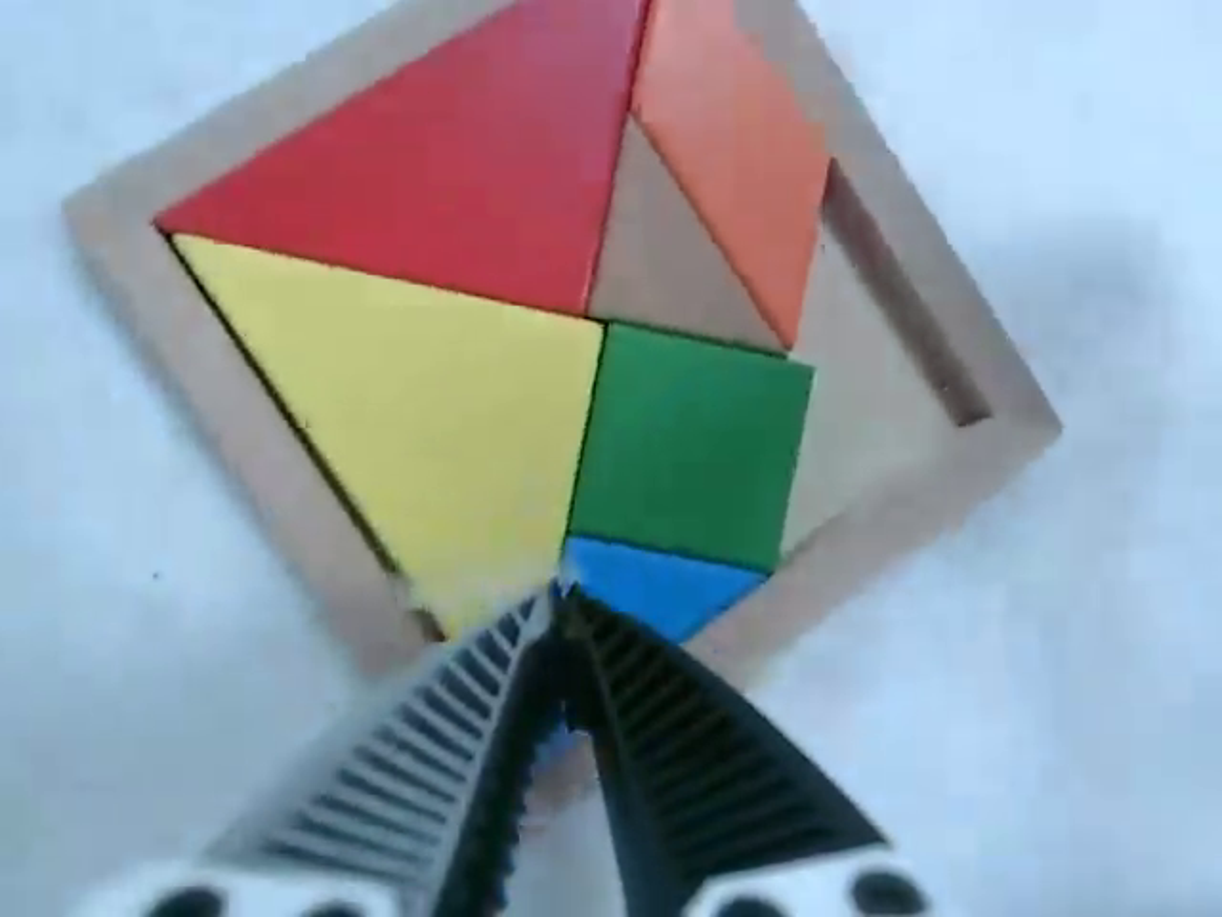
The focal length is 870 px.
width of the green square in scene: 33 millimeters
